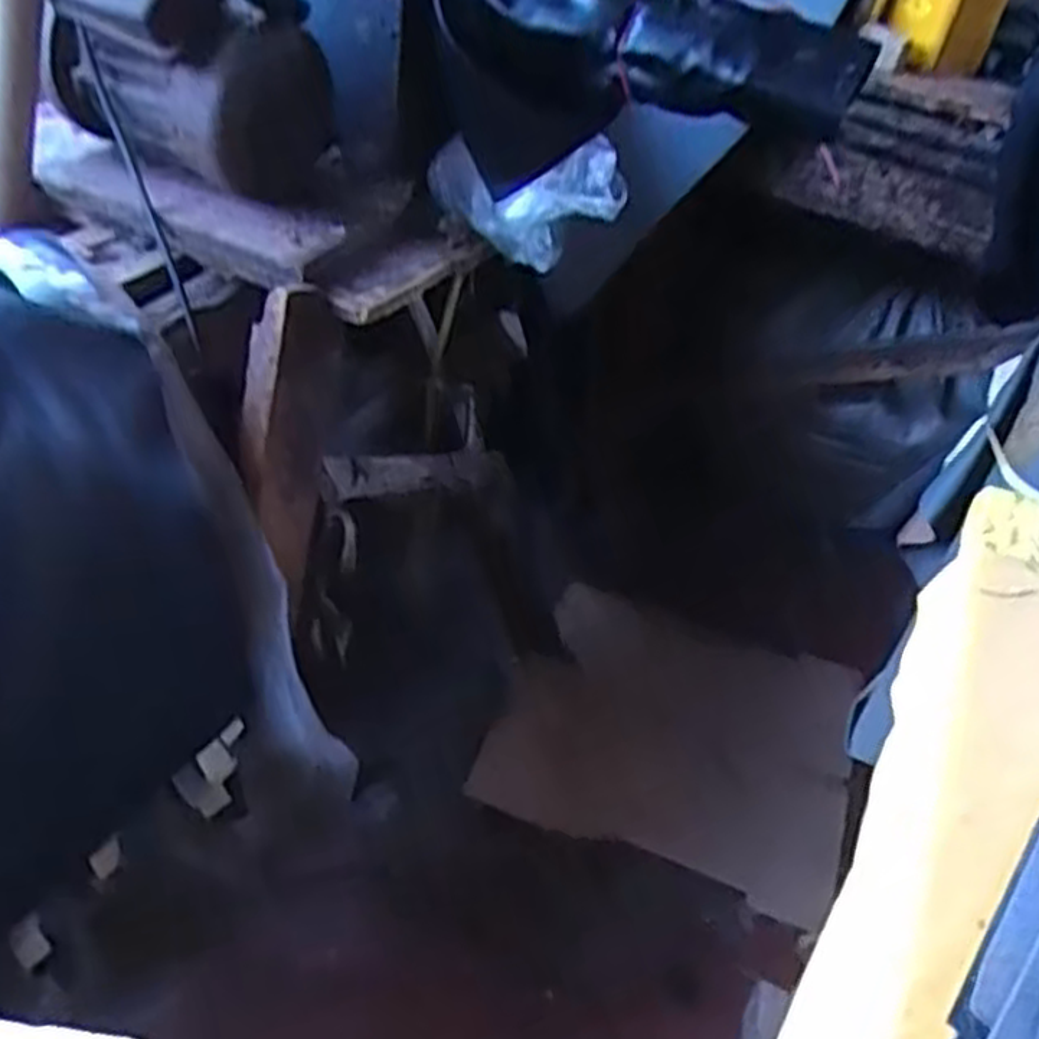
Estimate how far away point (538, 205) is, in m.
1.05
